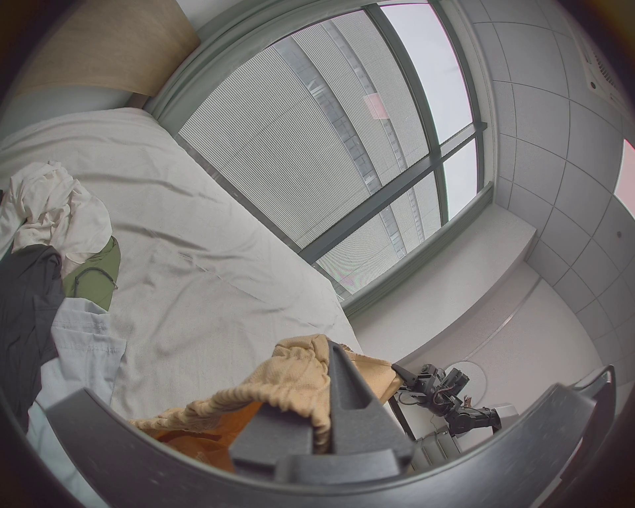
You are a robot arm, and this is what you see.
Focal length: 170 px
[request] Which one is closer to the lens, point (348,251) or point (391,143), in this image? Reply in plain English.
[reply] Point (391,143) is nearer.
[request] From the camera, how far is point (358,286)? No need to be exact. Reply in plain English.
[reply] Point (358,286) sits about 2034 millimetres away.
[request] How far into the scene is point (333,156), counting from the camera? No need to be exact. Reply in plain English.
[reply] 1176 millimetres from the camera.
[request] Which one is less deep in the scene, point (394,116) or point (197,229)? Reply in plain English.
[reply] Point (197,229) is closer.
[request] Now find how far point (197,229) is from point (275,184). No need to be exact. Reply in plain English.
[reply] About 785 millimetres, straight-line.
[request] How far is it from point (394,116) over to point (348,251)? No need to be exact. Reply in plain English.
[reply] 1280 millimetres or so.
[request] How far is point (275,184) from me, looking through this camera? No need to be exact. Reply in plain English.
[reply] It's roughly 1163 millimetres from the lens.
